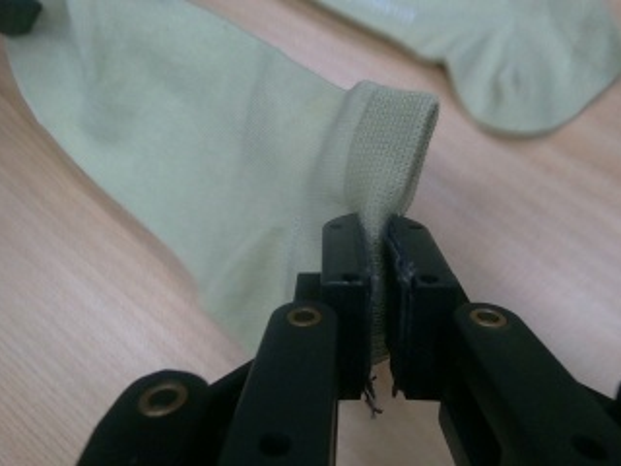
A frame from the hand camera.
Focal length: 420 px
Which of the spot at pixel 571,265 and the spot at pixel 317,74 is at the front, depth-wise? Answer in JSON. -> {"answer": "spot at pixel 571,265"}
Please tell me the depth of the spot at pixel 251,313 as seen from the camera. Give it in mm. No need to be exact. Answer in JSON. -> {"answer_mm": 150}
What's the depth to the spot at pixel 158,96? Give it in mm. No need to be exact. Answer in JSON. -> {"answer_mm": 180}
